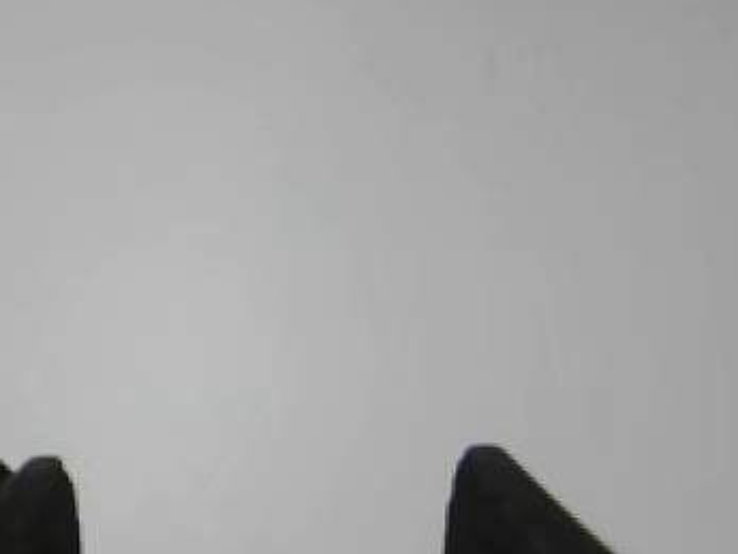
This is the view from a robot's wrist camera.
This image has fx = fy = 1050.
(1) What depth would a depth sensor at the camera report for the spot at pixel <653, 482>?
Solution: 0.330 m
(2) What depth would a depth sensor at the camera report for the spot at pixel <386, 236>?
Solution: 0.368 m
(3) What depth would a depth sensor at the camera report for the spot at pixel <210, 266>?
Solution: 0.359 m
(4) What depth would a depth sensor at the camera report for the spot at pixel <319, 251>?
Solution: 0.364 m
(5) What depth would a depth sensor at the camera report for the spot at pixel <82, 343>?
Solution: 0.342 m
